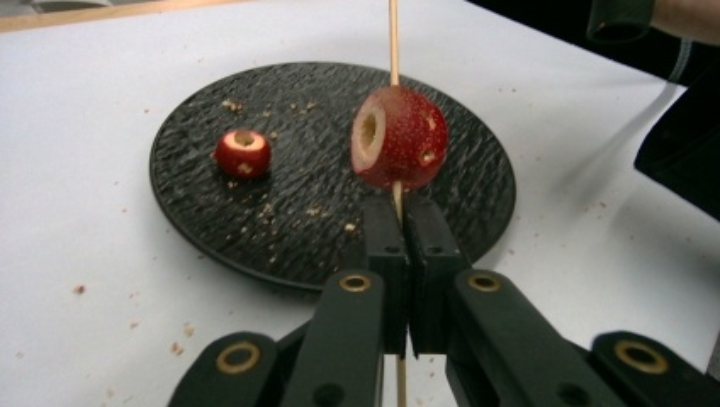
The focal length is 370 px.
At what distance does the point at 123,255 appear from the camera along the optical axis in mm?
175

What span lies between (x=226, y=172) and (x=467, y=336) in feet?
0.566

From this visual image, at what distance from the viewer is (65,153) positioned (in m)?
0.219

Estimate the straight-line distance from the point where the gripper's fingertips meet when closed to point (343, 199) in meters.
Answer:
0.096

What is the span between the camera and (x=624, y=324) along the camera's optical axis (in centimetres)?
18.1

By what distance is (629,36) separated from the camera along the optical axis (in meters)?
0.170

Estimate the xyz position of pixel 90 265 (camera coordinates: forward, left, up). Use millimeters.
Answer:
(169, 125, -29)

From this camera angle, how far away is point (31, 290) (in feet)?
0.516

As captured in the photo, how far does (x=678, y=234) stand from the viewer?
23.3 centimetres

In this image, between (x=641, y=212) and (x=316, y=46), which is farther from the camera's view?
(x=316, y=46)

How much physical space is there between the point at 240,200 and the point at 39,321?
94 mm

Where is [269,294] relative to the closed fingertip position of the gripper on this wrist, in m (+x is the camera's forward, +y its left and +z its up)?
(0.057, 0.052, -0.034)

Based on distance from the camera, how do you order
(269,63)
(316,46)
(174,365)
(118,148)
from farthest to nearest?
1. (316,46)
2. (269,63)
3. (118,148)
4. (174,365)

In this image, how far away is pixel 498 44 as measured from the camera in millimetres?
433

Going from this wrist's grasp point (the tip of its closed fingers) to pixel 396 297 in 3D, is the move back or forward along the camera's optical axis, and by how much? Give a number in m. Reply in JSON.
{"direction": "back", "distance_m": 0.038}

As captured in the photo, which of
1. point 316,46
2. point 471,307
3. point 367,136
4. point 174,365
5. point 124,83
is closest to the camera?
point 471,307

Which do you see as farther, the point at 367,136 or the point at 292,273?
the point at 292,273

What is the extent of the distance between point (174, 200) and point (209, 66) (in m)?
0.184

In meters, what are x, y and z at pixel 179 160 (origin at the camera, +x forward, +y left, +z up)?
(0.198, 0.098, 0.023)

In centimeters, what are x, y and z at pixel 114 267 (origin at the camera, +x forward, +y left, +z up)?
(17.0, 11.4, -2.9)

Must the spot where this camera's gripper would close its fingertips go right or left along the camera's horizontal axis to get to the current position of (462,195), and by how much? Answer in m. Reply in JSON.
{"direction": "right", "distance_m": 0.050}

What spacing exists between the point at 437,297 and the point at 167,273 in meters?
0.145

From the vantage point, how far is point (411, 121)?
0.282 feet

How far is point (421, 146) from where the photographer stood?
0.282 feet

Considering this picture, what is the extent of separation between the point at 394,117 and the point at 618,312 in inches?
6.89

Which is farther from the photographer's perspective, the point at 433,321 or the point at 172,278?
the point at 172,278

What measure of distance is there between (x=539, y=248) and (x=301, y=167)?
0.147m
